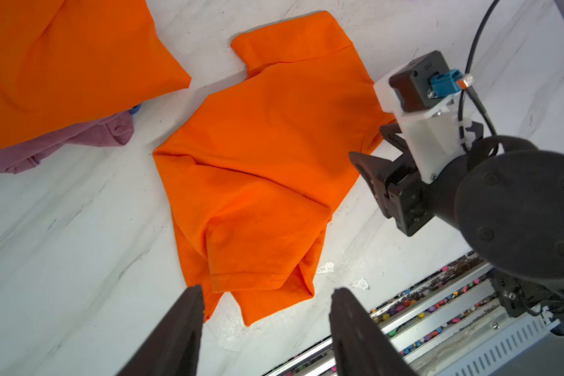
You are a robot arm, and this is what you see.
the bright orange t-shirt located at (51, 50) left or right of hand: left
the cloth located at (257, 171) left or right of hand: left
axial distance tip to the cloth located at (257, 171) (centimeters): 24.1
